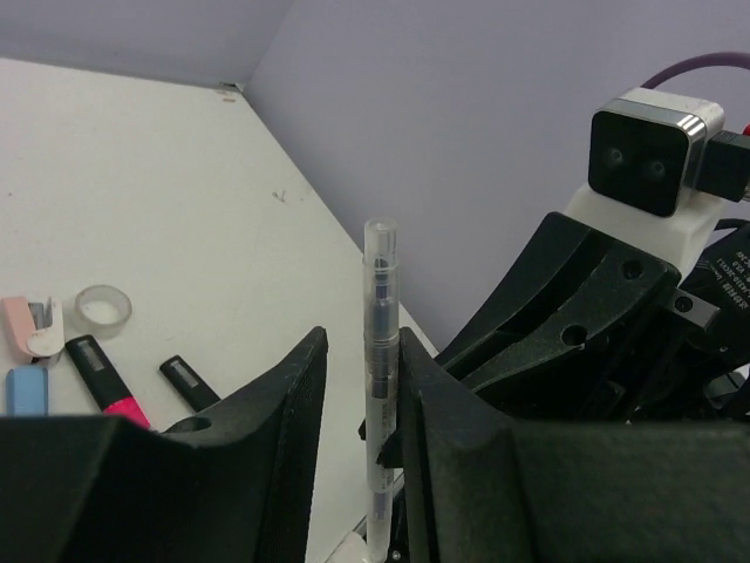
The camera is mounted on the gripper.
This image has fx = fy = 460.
fingertip plane to the pink highlighter:
12.9 cm
